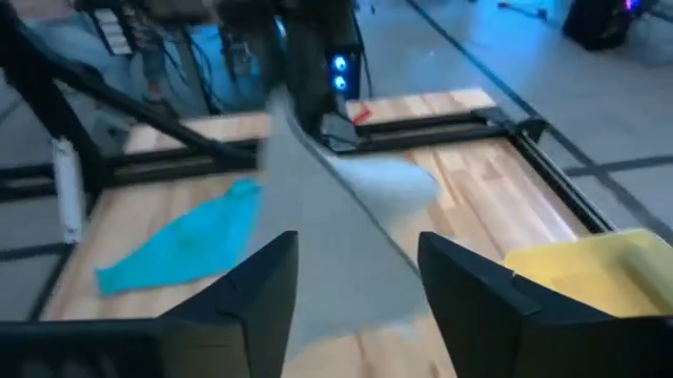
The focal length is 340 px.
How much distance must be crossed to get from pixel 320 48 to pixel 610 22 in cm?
353.3

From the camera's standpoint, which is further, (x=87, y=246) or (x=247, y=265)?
(x=87, y=246)

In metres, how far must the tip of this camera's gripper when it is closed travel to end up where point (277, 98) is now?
0.116

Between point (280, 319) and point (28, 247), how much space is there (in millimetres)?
1978

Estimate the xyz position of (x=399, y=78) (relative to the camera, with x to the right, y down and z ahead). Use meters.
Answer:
(0.494, -0.836, 2.617)

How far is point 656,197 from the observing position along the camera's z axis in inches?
65.19

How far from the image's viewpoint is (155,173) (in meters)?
0.582

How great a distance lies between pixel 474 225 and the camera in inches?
19.35

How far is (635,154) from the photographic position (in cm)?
189.7

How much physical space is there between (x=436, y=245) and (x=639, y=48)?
3911mm

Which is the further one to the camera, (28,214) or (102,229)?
(28,214)

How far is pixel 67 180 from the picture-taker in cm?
50.3

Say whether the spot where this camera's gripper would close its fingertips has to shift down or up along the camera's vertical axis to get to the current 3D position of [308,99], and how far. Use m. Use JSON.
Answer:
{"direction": "up", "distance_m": 0.068}

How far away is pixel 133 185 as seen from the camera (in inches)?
22.86

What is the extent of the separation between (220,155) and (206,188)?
59 mm

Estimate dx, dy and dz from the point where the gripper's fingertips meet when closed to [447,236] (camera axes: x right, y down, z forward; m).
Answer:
(0.148, 0.050, 0.370)

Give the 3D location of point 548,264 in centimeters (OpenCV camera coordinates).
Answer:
(25.8, 9.2, 41.0)

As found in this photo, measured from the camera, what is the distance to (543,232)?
0.477 meters

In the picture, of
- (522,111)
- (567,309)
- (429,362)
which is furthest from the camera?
(522,111)

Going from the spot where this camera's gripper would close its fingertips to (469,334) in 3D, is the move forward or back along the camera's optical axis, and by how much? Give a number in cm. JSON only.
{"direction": "back", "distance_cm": 3.2}

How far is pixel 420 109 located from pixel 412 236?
33.6cm

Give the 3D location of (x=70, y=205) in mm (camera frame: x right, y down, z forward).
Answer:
(-389, 26, 501)

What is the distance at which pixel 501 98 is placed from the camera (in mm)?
2369

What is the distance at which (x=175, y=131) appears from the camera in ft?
1.714

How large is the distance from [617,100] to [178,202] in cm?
286.8

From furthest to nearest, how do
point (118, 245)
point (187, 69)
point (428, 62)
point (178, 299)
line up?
point (428, 62) → point (187, 69) → point (118, 245) → point (178, 299)

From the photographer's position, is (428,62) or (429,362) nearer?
(429,362)
